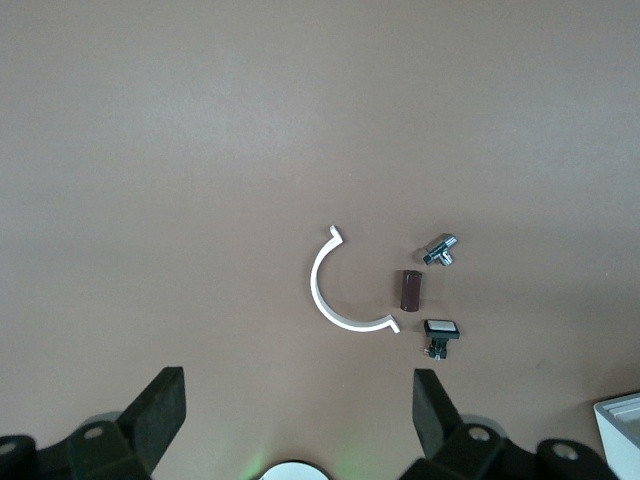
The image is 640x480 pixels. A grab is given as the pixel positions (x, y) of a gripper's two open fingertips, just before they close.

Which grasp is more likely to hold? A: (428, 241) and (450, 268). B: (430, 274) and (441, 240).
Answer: A

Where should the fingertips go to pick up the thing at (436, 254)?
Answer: [[429, 239], [454, 266]]

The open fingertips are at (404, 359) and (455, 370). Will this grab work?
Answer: No

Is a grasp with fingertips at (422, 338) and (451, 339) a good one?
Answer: Yes

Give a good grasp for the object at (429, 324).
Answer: [[433, 361], [441, 315]]

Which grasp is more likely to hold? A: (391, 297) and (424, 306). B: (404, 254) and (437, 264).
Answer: A

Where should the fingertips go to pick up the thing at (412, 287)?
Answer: [[394, 288], [424, 290]]

